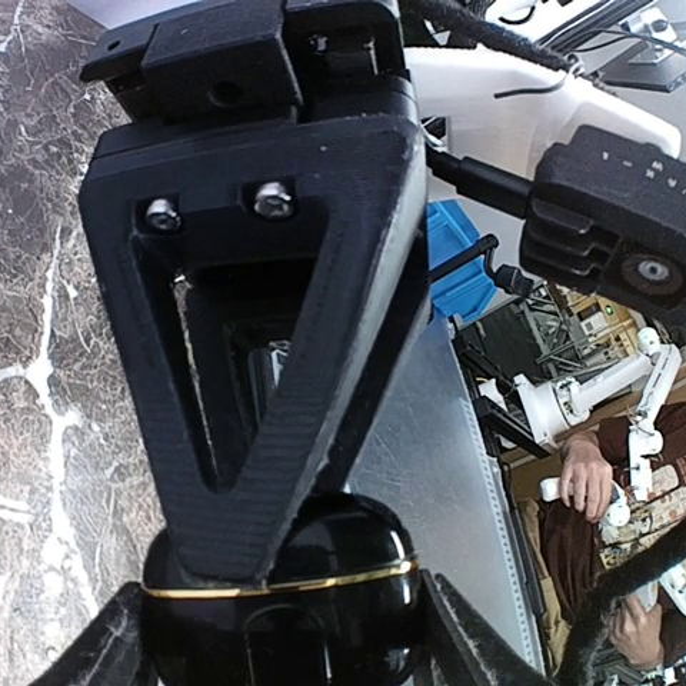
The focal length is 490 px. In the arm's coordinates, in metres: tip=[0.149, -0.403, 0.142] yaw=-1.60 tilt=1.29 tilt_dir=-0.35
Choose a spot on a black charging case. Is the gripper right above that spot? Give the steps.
Black charging case: pixel (279, 622)
Going straight down, the gripper lands at: (285, 605)
Offset right in the image ≈ -0.015 m
Offset up in the image ≈ -0.006 m
Image right, in the arm's axes = (cos(yaw), sin(yaw)) = (cos(-1.60), sin(-1.60)) = (-0.029, -1.000)
Image up, in the arm's axes = (-sin(yaw), cos(yaw)) = (1.000, -0.029)
Move = offset right * image right + offset up * image up = -0.015 * (-0.029, -1.000) + (-0.006) * (1.000, -0.029) = (-0.006, 0.015) m
Goal = tip + move = (0.149, -0.403) + (-0.006, 0.015) = (0.143, -0.388) m
Length of the move = sqrt((-0.006)^2 + 0.015^2) = 0.016 m
Lined up (within 0.02 m)? 0.016 < 0.02, so yes
